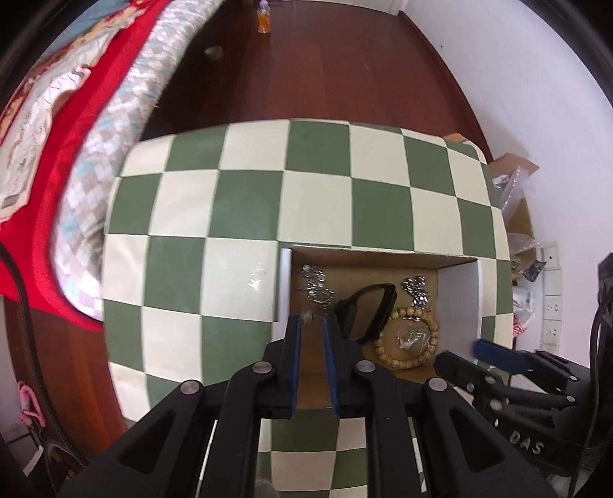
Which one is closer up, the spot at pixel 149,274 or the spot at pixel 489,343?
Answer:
The spot at pixel 489,343.
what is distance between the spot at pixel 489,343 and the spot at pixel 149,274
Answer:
325 mm.
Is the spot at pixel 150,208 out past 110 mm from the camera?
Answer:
Yes.
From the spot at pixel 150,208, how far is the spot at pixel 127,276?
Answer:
80 mm.
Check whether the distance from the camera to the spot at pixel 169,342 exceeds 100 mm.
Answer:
Yes.
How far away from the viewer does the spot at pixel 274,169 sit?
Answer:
235 mm.
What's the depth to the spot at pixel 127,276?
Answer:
205 mm.
